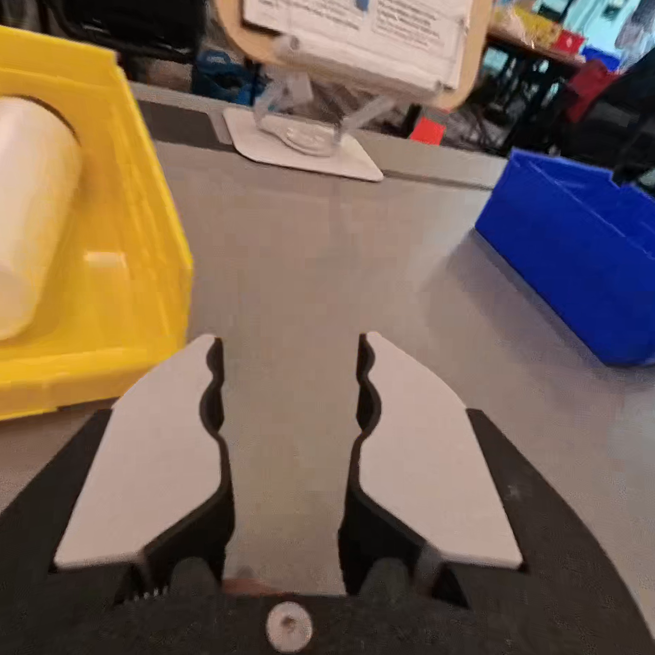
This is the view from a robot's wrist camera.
[request] At what distance from the camera does point column 584, row 190 appear?
[reply] 0.625 m
[request] quick check: point column 407, row 492 or point column 253, row 388 closer to cam?
[reply] point column 407, row 492
[request] Next: depth of point column 276, row 287 minus depth of point column 316, row 555.
[reply] 0.148 m
